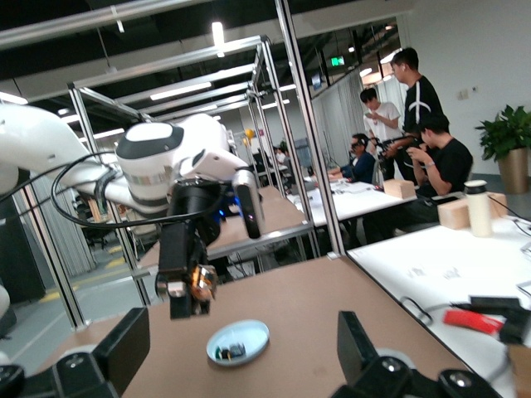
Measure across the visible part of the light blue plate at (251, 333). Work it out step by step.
Real size ~ 18.1 cm
Edge pixels: (208, 353), (268, 333)
Size in the image = sqrt((268 - 208)**2 + (353 - 333)**2) = 63 px
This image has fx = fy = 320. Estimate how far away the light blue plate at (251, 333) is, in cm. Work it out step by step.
Distance from the camera = focal length * real size / size in the image = 320 * 18.1 / 63 = 91.9 cm
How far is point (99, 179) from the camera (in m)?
0.551
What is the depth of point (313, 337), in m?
0.885
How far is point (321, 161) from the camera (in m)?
1.357
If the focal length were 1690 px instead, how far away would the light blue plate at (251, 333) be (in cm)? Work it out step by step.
Distance from the camera = focal length * real size / size in the image = 1690 * 18.1 / 63 = 485.5 cm
